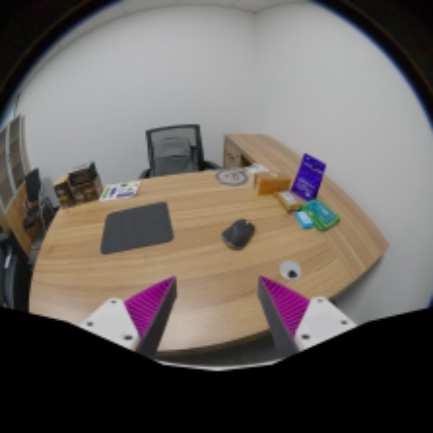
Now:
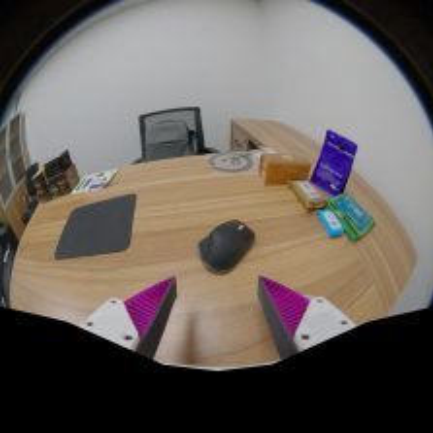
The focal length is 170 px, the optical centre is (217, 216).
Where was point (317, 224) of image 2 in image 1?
[294, 220]
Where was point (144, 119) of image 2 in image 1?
[151, 134]
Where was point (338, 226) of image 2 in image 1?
[309, 221]
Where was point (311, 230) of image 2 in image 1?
[290, 224]
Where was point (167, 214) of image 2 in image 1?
[196, 216]
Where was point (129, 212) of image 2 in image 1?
[165, 215]
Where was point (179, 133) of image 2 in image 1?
[183, 148]
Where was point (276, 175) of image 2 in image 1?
[266, 188]
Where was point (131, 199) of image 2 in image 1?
[162, 205]
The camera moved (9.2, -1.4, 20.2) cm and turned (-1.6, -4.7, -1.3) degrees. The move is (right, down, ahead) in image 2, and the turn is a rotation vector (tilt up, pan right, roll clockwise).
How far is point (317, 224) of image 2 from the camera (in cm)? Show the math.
Same point in image 1: (294, 220)
Lens distortion: too large to triangulate
Estimated depth ≈ 36.9 cm
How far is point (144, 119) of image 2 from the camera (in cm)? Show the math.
Same point in image 1: (151, 134)
Lens distortion: too large to triangulate
Estimated depth ≈ 92.1 cm
